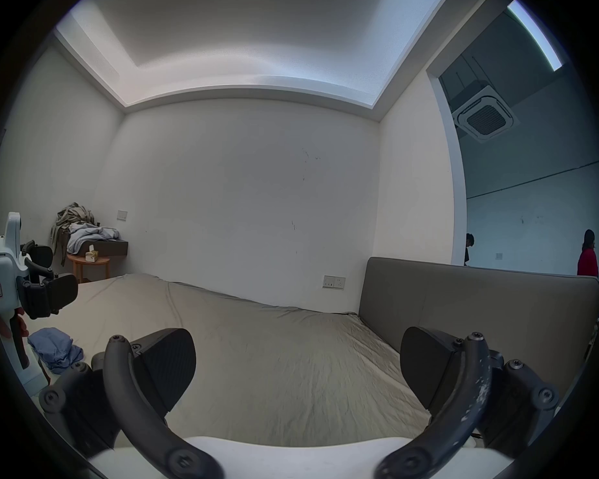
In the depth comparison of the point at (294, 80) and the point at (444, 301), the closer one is the point at (444, 301).
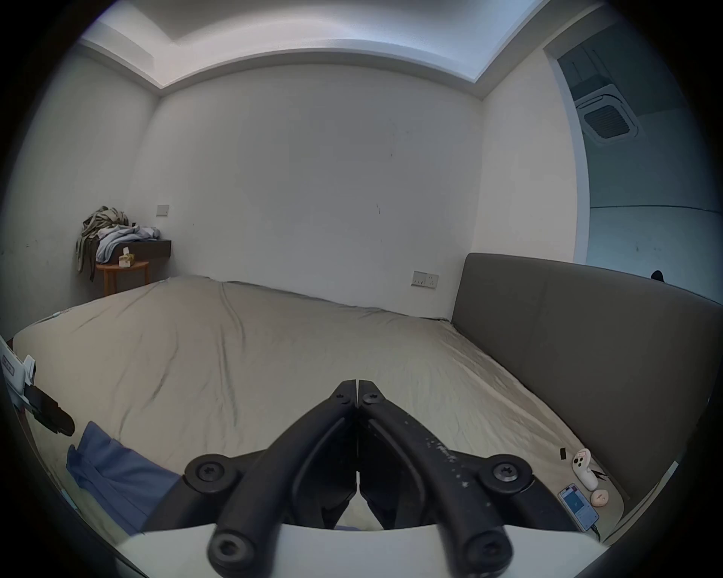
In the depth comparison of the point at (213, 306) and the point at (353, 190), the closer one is the point at (213, 306).
